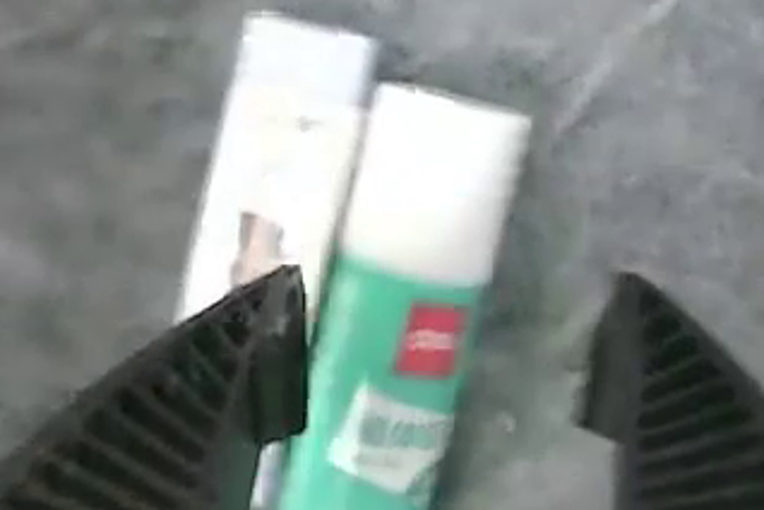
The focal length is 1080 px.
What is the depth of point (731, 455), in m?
0.099
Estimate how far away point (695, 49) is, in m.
0.151
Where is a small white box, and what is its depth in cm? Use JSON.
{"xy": [294, 111], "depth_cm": 14.5}
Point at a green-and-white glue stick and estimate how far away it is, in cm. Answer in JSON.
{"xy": [438, 167], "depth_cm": 13.6}
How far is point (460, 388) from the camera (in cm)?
14.3
